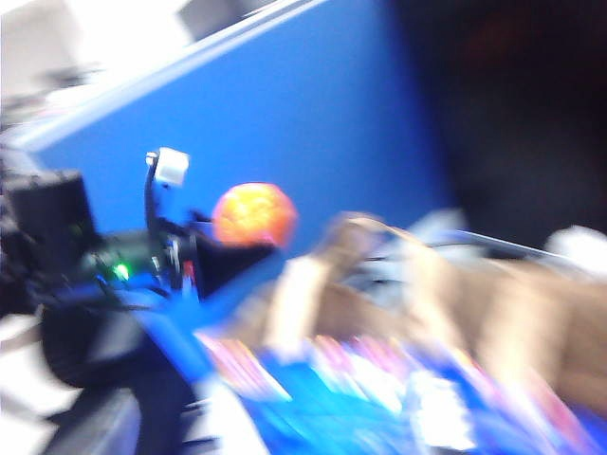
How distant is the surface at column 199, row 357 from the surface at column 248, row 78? 17.8 in
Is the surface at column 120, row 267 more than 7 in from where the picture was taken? yes
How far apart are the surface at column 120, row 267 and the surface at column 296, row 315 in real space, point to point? 7.1 in
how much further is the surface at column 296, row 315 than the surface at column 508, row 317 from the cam 2.7 in
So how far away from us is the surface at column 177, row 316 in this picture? 26.6 in
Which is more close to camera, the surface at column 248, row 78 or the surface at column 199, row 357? the surface at column 248, row 78
